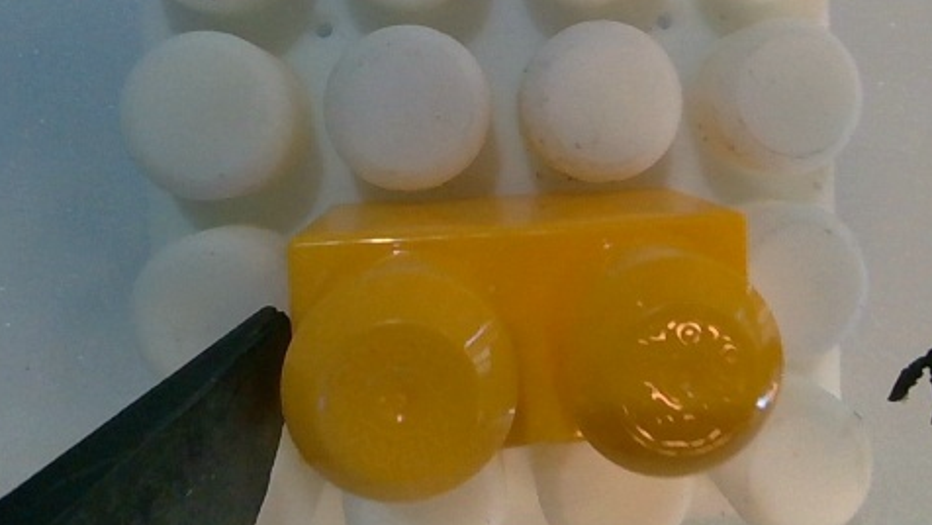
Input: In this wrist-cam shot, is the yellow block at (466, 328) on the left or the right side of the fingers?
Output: Left
